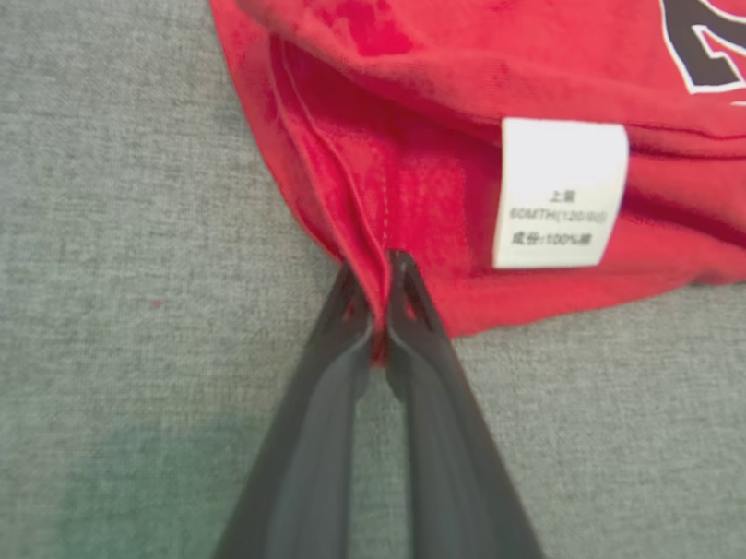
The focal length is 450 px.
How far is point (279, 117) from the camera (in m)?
0.10
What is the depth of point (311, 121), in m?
0.10
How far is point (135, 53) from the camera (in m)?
0.10
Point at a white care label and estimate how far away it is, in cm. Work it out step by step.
Position in the image: (559, 195)
Endpoints: (556, 268), (566, 121)
Span in the image = √((566 - 556)² + (268 - 121)²) = 147 px
True span ≈ 3.3 cm
Distance from the camera = focal length × true span / span in the image = 450 × 3.3 / 147 = 10.1 cm
